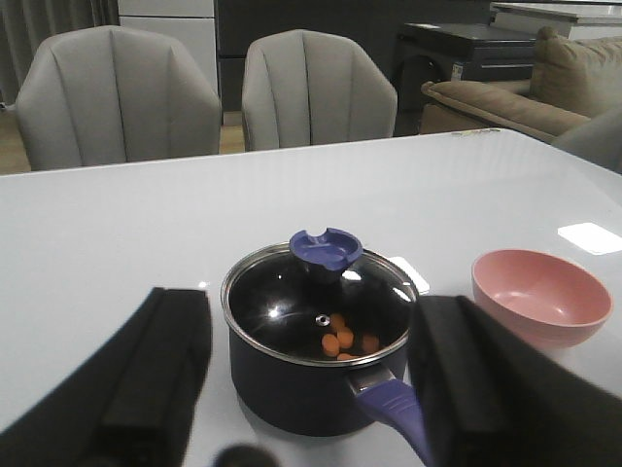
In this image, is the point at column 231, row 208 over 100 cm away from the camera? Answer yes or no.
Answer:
No.
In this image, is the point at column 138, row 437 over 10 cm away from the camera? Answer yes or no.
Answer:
No.
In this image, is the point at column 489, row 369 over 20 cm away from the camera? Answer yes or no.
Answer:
No.
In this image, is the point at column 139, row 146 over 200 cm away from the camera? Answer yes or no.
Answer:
No.
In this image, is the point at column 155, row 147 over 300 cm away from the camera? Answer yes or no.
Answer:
No.
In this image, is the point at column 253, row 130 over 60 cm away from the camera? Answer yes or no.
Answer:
Yes.
